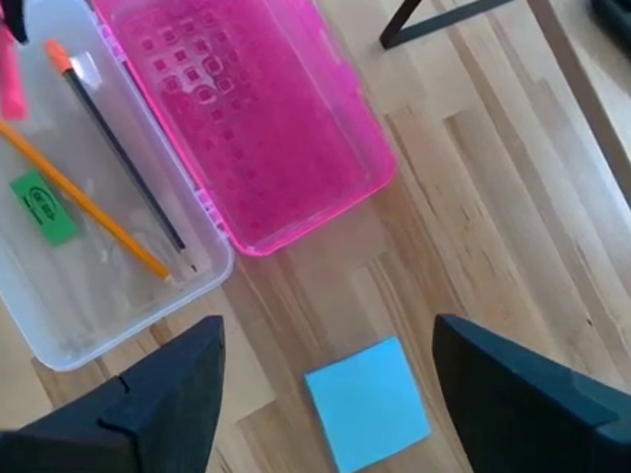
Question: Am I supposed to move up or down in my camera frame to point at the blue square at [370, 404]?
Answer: Down.

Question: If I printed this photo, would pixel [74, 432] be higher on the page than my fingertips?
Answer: No.

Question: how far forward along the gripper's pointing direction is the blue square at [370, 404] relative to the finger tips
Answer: 19 cm.

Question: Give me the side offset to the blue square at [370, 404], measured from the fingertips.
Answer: Right 5 cm.

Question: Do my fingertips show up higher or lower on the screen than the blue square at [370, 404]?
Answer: Higher.

